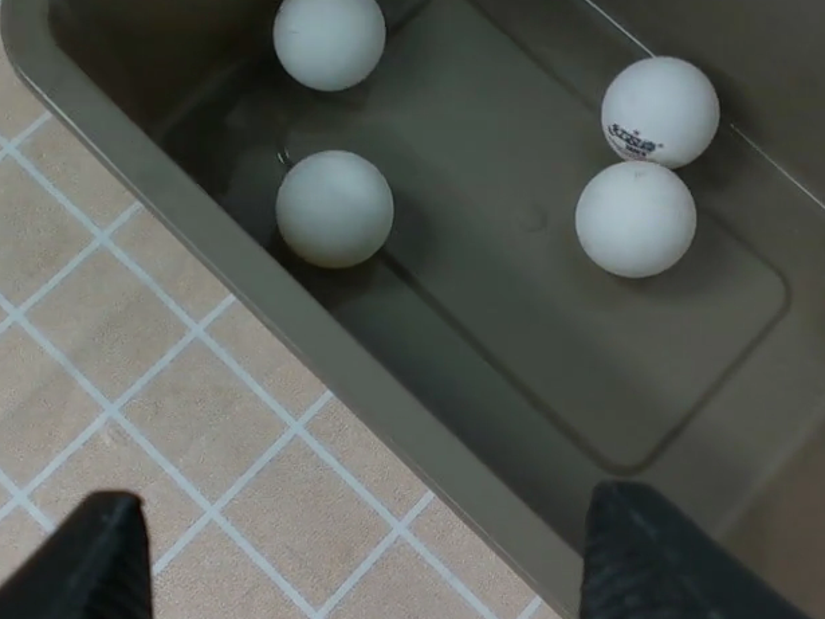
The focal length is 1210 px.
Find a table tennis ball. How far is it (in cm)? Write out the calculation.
Position in the image: (332, 31)
Edge pixels: (280, 9), (379, 58)
Apparent size = √((379 − 280)² + (58 − 9)²) = 110 px
Real size ≈ 3.9 cm
Depth = focal length × real size / apparent size = 1210 × 3.9 / 110 = 42.9 cm
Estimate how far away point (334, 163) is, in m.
0.410
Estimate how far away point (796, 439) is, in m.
0.424
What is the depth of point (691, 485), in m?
0.414
